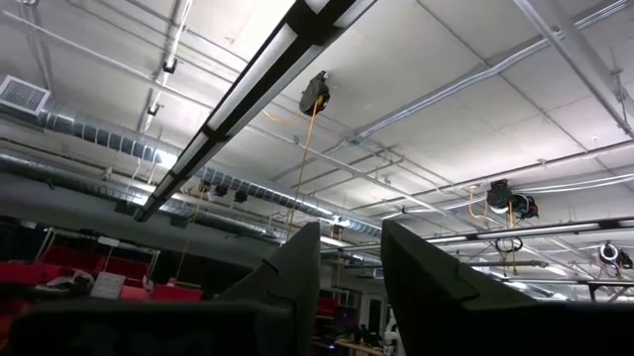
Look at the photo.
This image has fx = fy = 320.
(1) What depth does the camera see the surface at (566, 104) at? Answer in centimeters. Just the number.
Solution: 250.6
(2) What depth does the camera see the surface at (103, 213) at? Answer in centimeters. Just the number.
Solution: 501.5
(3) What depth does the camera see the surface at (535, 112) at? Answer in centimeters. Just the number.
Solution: 264.6
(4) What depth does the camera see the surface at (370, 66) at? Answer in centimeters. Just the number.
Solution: 251.9
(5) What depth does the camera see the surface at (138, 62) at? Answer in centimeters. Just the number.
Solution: 284.3
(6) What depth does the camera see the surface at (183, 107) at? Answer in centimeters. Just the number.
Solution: 334.9
